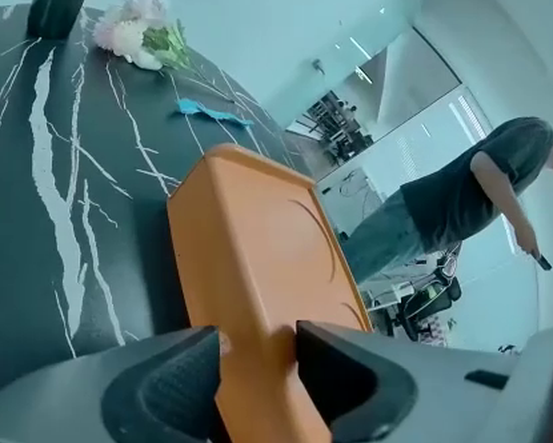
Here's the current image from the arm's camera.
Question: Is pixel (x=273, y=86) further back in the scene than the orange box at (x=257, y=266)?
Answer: yep

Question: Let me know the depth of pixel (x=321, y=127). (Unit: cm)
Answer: 440.2 cm

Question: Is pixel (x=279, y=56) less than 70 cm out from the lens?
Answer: nope

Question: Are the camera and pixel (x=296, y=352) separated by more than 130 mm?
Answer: nope

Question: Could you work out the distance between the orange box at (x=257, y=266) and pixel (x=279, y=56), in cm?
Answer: 175.9 cm

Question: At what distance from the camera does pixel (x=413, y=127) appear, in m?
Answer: 2.082 m

